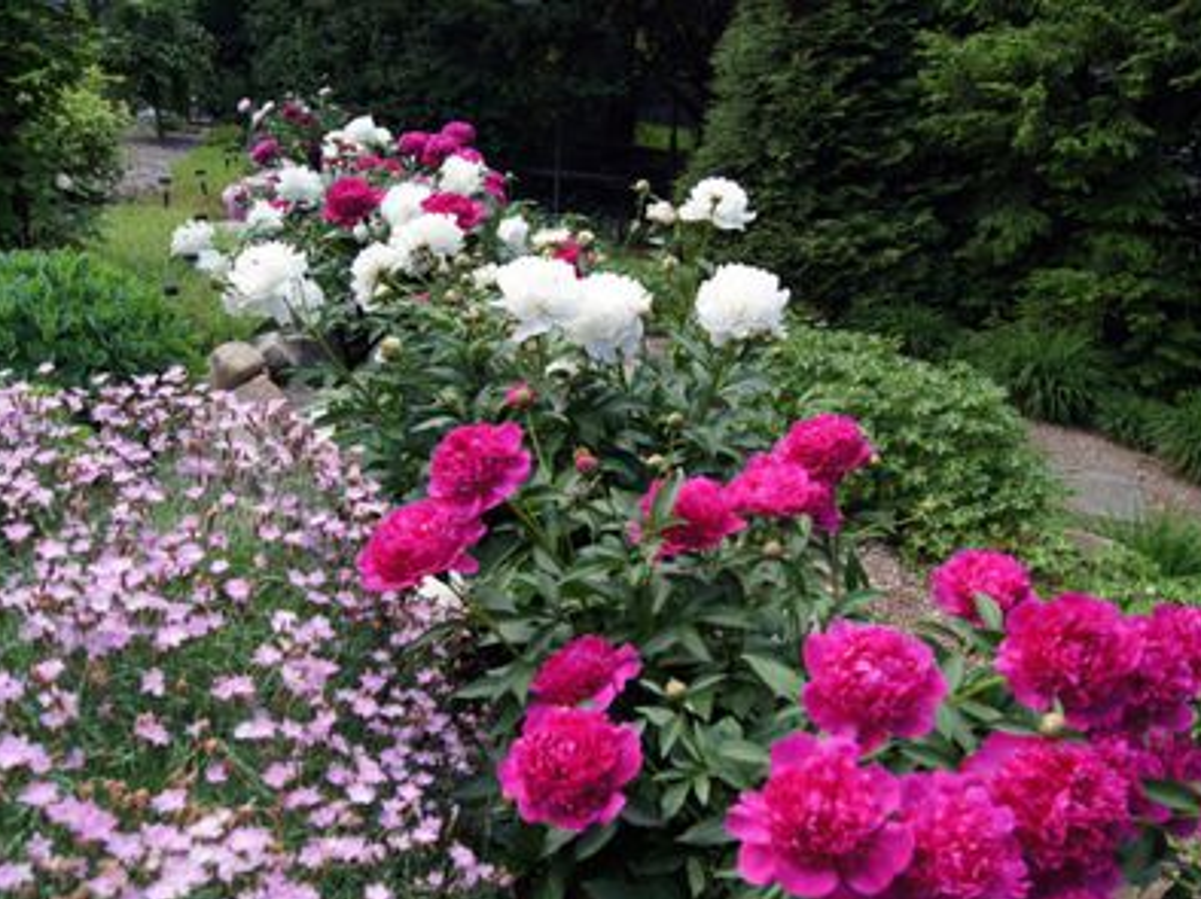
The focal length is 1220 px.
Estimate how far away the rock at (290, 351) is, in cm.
538.7
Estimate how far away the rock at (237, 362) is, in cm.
508.2
